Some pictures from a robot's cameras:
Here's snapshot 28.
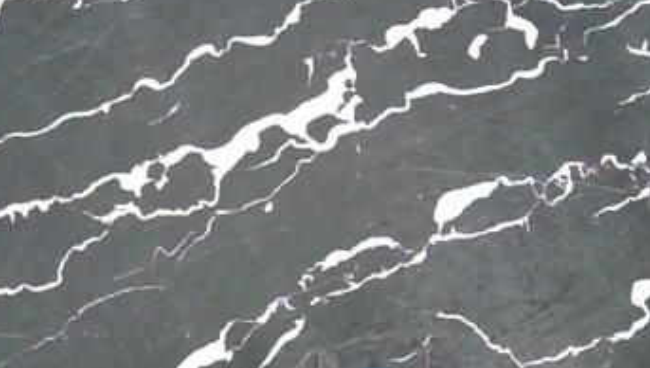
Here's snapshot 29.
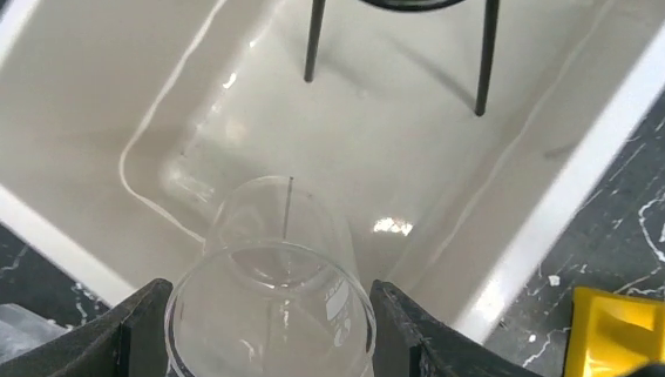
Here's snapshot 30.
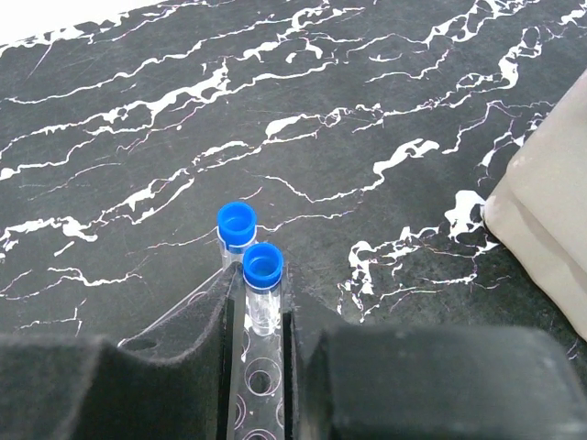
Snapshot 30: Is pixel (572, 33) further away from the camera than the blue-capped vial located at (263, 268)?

yep

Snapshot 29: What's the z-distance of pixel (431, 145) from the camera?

~31.3 centimetres

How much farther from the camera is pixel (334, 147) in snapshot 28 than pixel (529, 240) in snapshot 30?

7.9 centimetres

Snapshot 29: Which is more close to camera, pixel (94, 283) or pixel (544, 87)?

pixel (94, 283)

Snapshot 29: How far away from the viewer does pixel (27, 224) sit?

~18.2 centimetres

